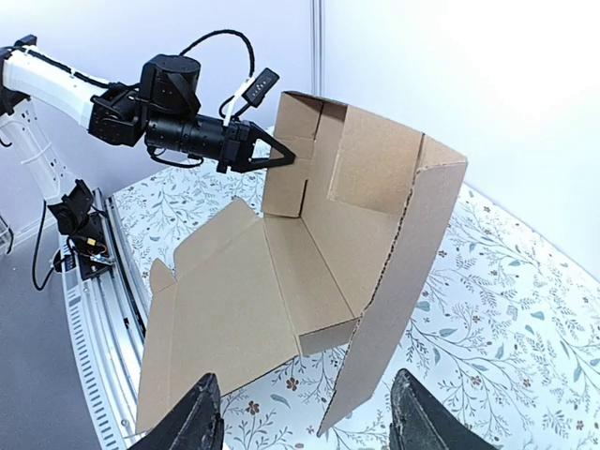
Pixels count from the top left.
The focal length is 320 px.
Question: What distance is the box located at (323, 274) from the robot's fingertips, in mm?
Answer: approx. 272mm

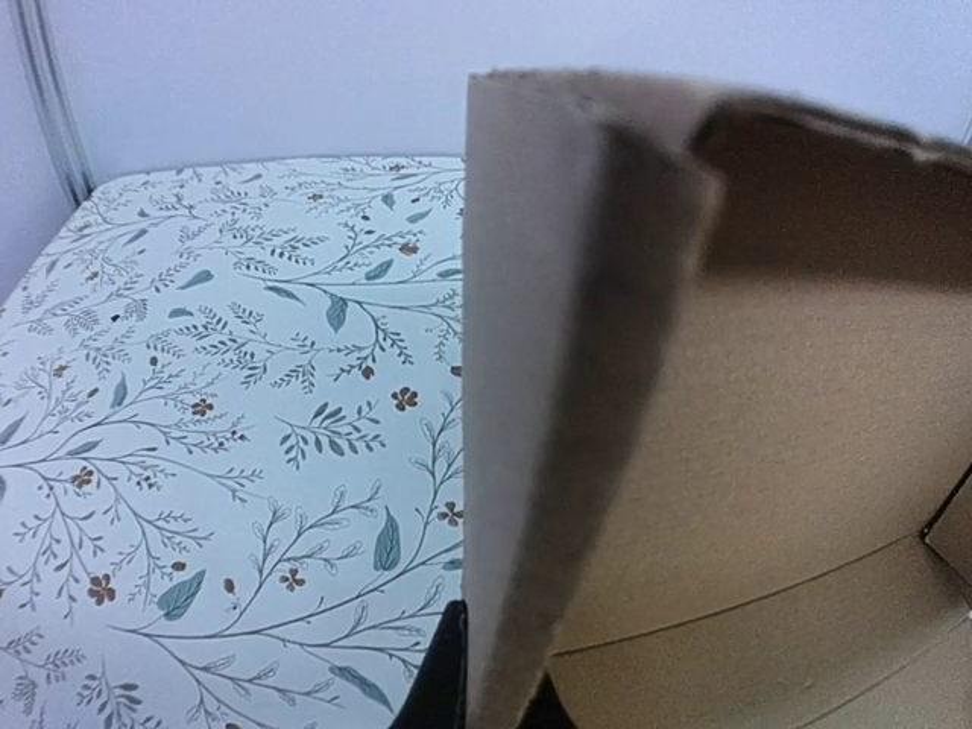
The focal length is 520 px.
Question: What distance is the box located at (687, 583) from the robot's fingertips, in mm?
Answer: approx. 107mm

